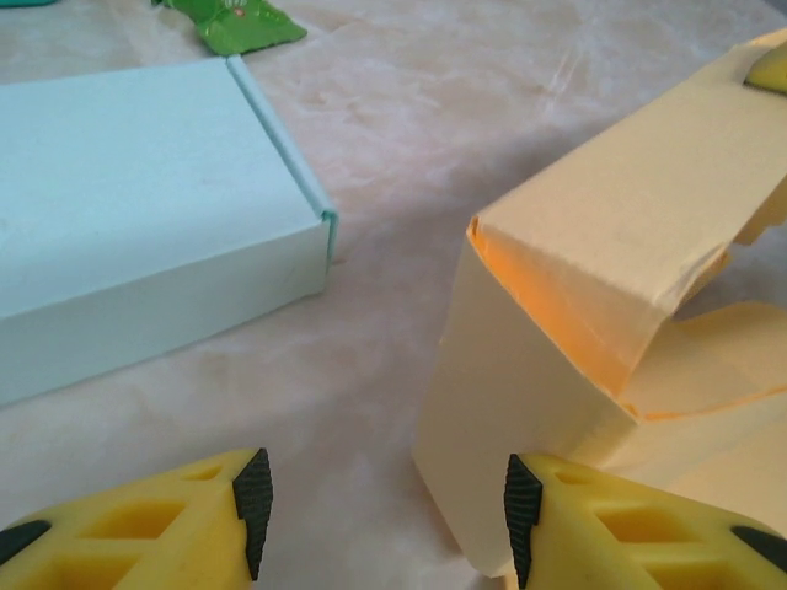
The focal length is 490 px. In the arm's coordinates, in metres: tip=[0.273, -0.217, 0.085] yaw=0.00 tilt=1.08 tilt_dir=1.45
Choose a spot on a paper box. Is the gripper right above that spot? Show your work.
Paper box: pixel (167, 215)
Spot straight below the gripper: (337, 537)
Error right in the picture ≈ -0.067 m
Error up in the picture ≈ 0.086 m
Picture right, in the arm's axes = (cos(yaw), sin(yaw)) = (cos(0.00), sin(0.00)) = (1.000, 0.000)
Picture up, in the arm's axes = (-sin(yaw), cos(yaw)) = (0.000, 1.000)
Move = error right × picture right + error up × picture up = -0.067 × (1.000, 0.000) + 0.086 × (0.000, 1.000) = (-0.067, 0.086) m
New position = tip + move = (0.273, -0.217) + (-0.067, 0.086) = (0.206, -0.131) m
Distance to move = √((-0.067)² + 0.086²) = 0.109 m
Lined up (within 0.02 m)? 0.109 ≥ 0.02, so no
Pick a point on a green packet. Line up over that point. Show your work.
Green packet: pixel (234, 27)
Spot straight below the gripper: (337, 537)
Error right in the picture ≈ -0.078 m
Error up in the picture ≈ 0.258 m
Picture right, in the arm's axes = (cos(yaw), sin(yaw)) = (cos(0.00), sin(0.00)) = (1.000, 0.000)
Picture up, in the arm's axes = (-sin(yaw), cos(yaw)) = (0.000, 1.000)
Move = error right × picture right + error up × picture up = -0.078 × (1.000, 0.000) + 0.258 × (0.000, 1.000) = (-0.078, 0.258) m
New position = tip + move = (0.273, -0.217) + (-0.078, 0.258) = (0.195, 0.041) m
Distance to move = √((-0.078)² + 0.258²) = 0.270 m
Lined up already (within 0.02 m)? 0.270 ≥ 0.02, so no
